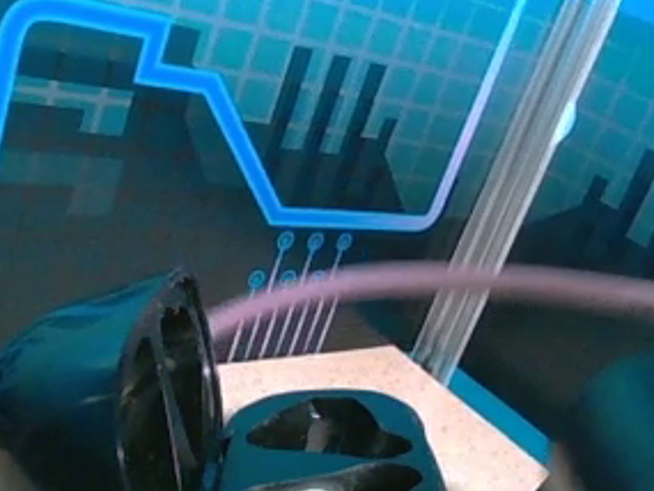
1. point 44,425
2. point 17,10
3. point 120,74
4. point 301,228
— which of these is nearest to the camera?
point 44,425

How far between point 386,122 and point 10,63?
352 mm

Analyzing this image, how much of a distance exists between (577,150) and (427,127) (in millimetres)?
168

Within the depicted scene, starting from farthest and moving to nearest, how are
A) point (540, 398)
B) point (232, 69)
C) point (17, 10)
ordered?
point (540, 398) > point (232, 69) > point (17, 10)

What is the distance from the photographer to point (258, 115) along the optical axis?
2.337 ft

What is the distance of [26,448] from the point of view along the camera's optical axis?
0.068 metres

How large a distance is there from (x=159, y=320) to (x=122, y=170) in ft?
1.948

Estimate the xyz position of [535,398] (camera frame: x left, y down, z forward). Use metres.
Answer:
(-0.219, 0.160, 0.938)

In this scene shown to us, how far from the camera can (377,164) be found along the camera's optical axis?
826 millimetres

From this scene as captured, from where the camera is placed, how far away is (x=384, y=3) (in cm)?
74.1

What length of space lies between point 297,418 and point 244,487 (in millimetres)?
16

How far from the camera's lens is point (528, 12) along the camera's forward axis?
856 millimetres

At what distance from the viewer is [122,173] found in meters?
0.658

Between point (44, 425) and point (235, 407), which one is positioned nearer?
point (44, 425)

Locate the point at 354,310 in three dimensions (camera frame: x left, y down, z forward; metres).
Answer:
(-0.028, 0.066, 0.907)

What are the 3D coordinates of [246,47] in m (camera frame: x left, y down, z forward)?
(0.061, -0.150, 0.675)

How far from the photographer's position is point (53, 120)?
0.603 m

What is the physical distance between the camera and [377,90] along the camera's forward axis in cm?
78.3

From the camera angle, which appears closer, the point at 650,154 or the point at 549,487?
the point at 549,487

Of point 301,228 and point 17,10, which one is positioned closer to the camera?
point 17,10

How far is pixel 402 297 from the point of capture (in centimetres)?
95.0

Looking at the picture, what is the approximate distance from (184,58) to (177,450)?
595 millimetres

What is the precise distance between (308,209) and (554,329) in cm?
30.4
